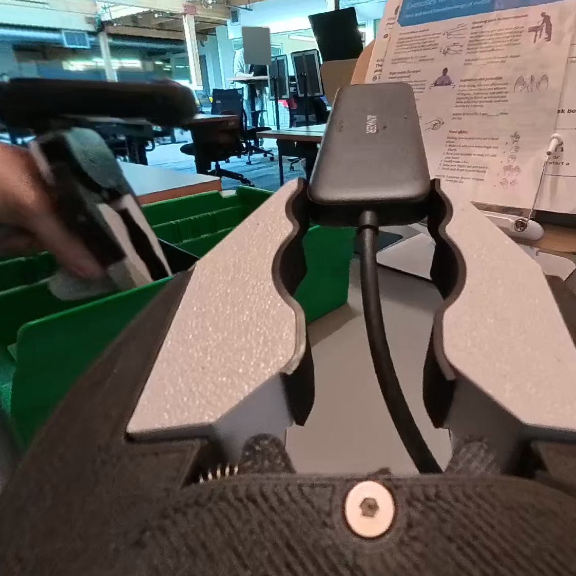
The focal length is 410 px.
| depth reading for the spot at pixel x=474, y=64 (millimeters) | 382 |
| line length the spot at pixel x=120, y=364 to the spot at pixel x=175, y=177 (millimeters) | 1039 |
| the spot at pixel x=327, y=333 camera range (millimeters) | 404 |
